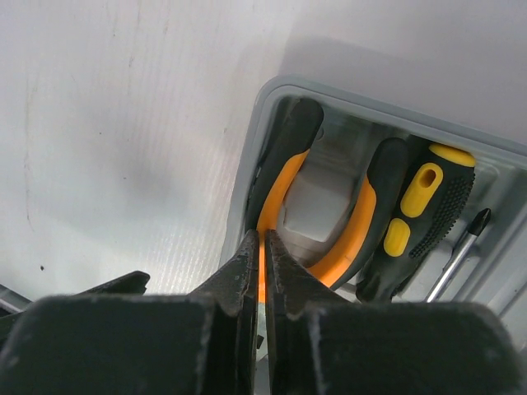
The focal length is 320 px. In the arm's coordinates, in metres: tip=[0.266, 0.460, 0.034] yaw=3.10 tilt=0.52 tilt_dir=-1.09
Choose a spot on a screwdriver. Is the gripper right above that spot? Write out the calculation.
Screwdriver: at (480, 221)
Spot straight below the gripper: (273, 212)
Offset right in the picture: about 0.095 m
Offset up in the picture: about 0.010 m (as if seen from straight overhead; perspective puts the point's pixel below the landing spot)
Picture right, in the arm's axes = (cos(yaw), sin(yaw)) = (cos(3.10), sin(3.10)) = (-0.999, 0.042)
Picture up, in the arm's axes = (-sin(yaw), cos(yaw)) = (-0.042, -0.999)
Move = offset right * picture right + offset up * picture up = 0.095 * (-0.999, 0.042) + 0.010 * (-0.042, -0.999) = (-0.095, -0.006) m
New position = tip + move = (0.266, 0.460) + (-0.095, -0.006) = (0.171, 0.454) m
Length of the move = sqrt((-0.095)^2 + (-0.006)^2) = 0.095 m
Lined up (within 0.02 m)? 0.095 >= 0.02, so no
